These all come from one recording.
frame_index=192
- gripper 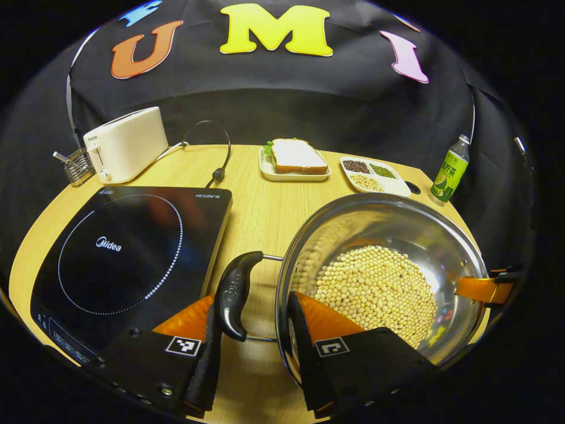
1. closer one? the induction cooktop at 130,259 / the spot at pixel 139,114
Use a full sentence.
Comparing the induction cooktop at 130,259 with the spot at pixel 139,114, the nearer to the camera is the induction cooktop at 130,259.
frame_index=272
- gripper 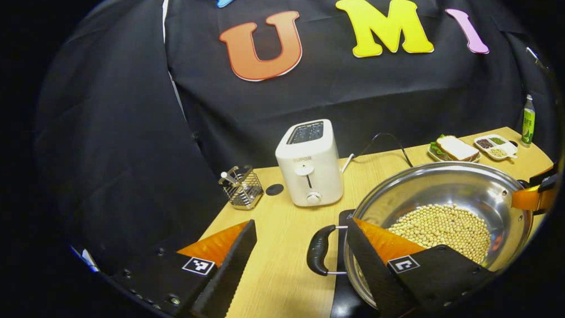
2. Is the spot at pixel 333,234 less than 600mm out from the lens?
Yes
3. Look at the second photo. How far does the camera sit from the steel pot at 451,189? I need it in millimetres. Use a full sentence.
The steel pot at 451,189 lies at roughly 192mm from the camera.
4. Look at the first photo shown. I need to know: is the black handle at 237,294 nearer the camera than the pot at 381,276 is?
Yes
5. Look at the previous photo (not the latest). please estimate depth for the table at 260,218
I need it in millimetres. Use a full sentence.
The camera is separated from the table at 260,218 by 272mm.
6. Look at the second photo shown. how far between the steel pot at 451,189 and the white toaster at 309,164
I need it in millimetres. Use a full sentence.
Taking depth into account, the steel pot at 451,189 and the white toaster at 309,164 are 270mm apart.
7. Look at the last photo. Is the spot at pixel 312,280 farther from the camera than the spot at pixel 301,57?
No
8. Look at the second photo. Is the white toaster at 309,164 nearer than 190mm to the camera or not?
No
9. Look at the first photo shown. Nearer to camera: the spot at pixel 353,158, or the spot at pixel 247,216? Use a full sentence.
Of the spot at pixel 247,216 and the spot at pixel 353,158, the one nearer the lens is the spot at pixel 247,216.
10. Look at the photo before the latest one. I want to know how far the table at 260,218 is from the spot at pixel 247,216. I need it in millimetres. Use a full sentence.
Between the table at 260,218 and the spot at pixel 247,216, the distance is 20mm.
